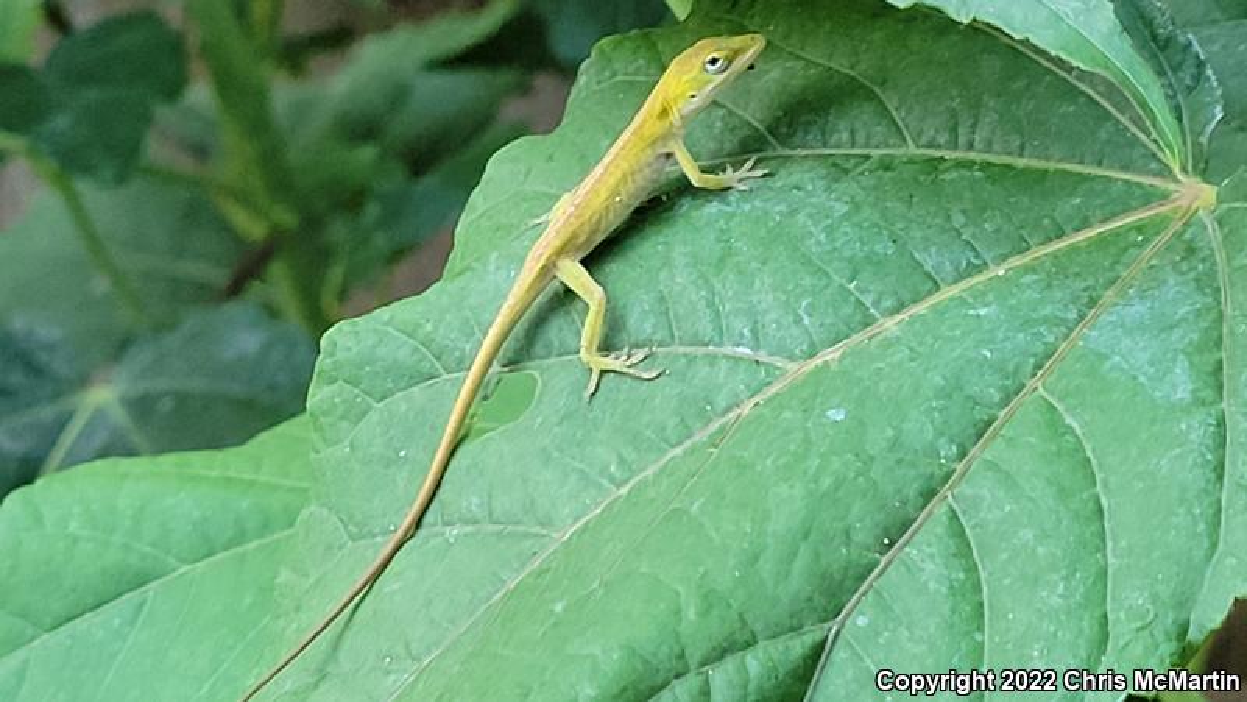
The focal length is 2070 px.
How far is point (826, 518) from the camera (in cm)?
27.2
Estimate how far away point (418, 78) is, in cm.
61.2
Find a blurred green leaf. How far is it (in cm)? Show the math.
Position in the image: (106, 94)
Edge pixels: (60, 164), (158, 17)
Size in the image = √((158 − 60)² + (164 − 17)²) = 177 px
Real size ≈ 4.2 cm
Depth = focal length × real size / size in the image = 2070 × 4.2 / 177 = 49.1 cm
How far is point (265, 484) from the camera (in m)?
0.362
